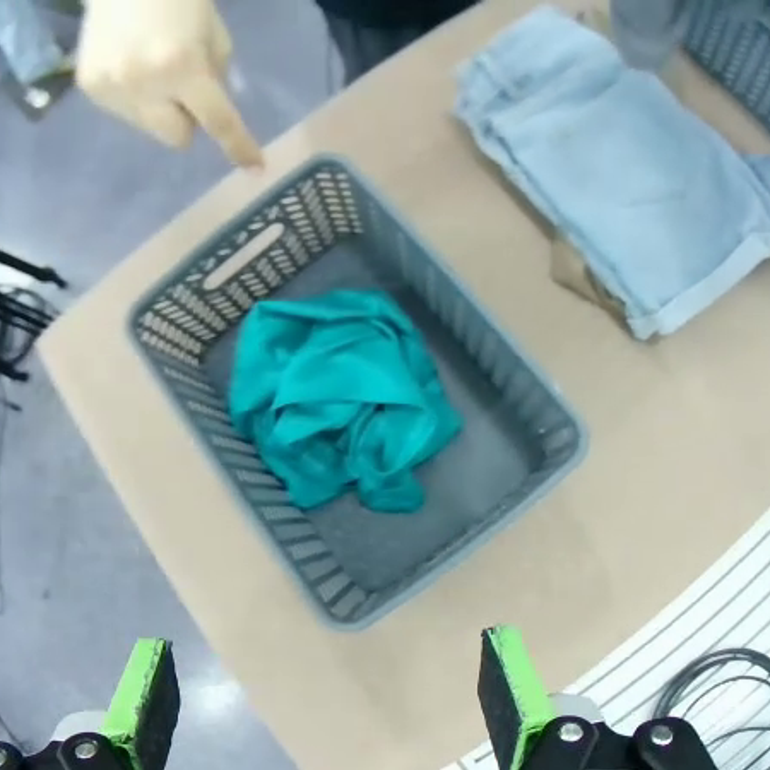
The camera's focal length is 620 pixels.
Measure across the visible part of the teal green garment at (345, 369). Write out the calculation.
Real size ≈ 16.6 cm
Edges: (345, 291), (345, 490)
Size in the image = 490 - 291 = 199 px
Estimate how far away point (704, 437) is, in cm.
48.3
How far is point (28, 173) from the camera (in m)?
1.633
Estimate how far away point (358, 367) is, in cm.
45.8
